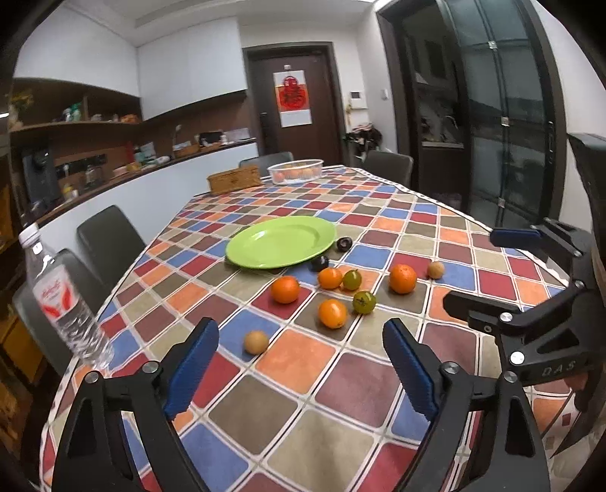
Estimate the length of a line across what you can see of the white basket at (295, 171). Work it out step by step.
True size ≈ 23.0 cm
Edges: (271, 175), (322, 168)
Size in the image = √((322 - 271)² + (175 - 168)²) = 51 px
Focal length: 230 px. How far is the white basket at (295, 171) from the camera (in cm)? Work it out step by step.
Depth = focal length × true size / size in the image = 230 × 23.0 / 51 = 103.7 cm
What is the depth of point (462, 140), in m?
2.27
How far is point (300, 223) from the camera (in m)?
0.51
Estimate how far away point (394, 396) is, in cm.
17.0
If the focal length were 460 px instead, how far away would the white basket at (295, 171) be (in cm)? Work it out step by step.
Depth = focal length × true size / size in the image = 460 × 23.0 / 51 = 207.5 cm
